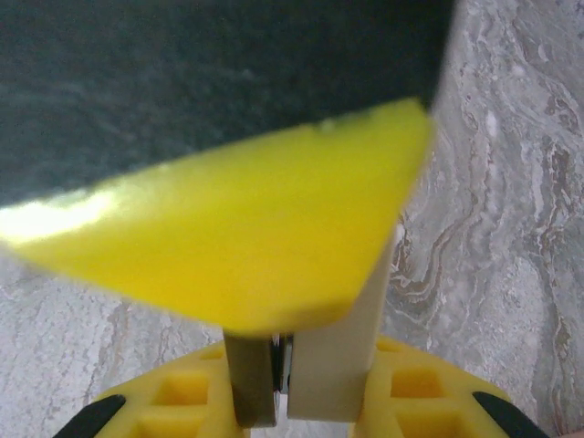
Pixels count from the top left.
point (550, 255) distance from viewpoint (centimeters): 29.6
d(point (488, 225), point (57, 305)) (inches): 11.7
